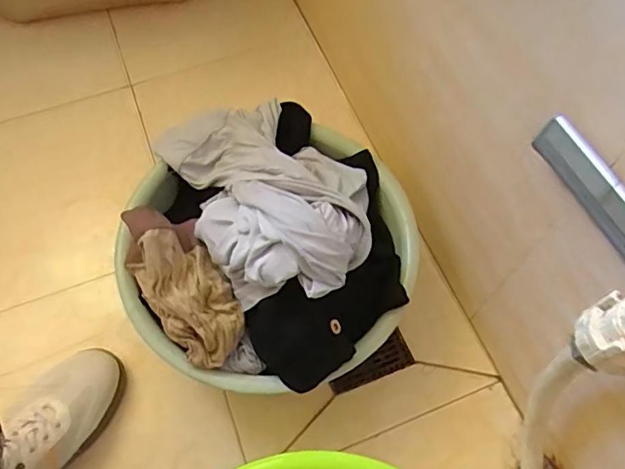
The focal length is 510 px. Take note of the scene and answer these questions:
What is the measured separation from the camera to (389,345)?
606 mm

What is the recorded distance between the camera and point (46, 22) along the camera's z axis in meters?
0.877

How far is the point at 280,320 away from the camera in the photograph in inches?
17.48

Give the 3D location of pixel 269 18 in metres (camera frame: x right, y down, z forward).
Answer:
(-0.074, -0.370, 0.870)

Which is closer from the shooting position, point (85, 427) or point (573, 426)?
point (573, 426)

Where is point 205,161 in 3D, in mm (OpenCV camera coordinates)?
(-119, -82, 566)

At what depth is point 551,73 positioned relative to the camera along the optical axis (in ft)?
1.141

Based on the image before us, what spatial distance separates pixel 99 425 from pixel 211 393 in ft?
0.423

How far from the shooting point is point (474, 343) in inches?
23.81

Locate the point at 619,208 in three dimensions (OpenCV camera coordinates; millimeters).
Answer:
(186, -16, 307)

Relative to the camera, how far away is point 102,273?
2.200 ft

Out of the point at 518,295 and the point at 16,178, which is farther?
the point at 16,178

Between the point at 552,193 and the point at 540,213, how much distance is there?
0.079 ft

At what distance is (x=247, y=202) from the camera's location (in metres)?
0.463

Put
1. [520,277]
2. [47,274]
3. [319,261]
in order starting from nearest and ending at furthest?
[319,261] → [520,277] → [47,274]

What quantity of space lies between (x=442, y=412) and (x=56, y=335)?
1.509 feet

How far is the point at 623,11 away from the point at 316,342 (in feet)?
1.062

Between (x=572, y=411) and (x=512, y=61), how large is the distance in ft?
1.010

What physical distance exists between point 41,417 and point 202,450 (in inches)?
6.55

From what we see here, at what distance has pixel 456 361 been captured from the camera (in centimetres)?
59.6

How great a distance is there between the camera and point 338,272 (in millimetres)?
438

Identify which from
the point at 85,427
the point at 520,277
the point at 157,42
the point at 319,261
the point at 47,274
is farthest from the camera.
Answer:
the point at 157,42

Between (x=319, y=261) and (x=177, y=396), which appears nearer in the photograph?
(x=319, y=261)
